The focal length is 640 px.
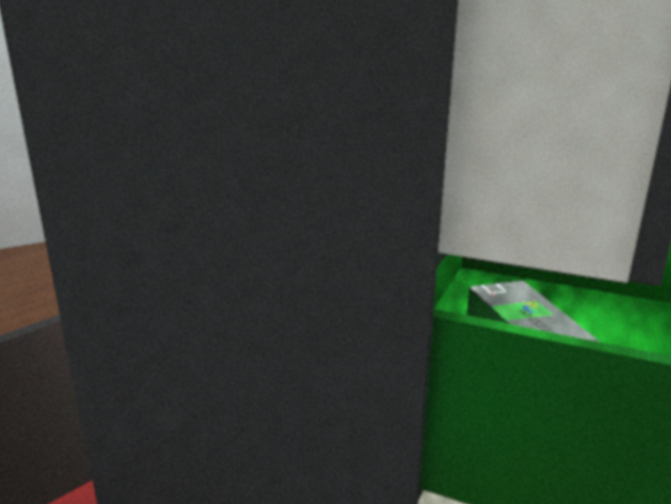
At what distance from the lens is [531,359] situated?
30.6 cm

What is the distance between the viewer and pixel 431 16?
0.850 feet

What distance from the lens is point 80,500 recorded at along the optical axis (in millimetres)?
736

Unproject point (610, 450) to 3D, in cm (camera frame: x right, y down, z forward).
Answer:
(12.8, 9.3, 30.7)

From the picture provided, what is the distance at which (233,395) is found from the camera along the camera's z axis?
0.379 meters

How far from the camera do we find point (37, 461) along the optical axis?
2.919 ft

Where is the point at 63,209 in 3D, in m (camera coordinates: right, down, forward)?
(-0.167, -0.026, 0.382)

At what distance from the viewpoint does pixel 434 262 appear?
0.973 ft

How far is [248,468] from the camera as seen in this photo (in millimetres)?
397

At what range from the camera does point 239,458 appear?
397 mm

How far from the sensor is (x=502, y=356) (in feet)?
1.023
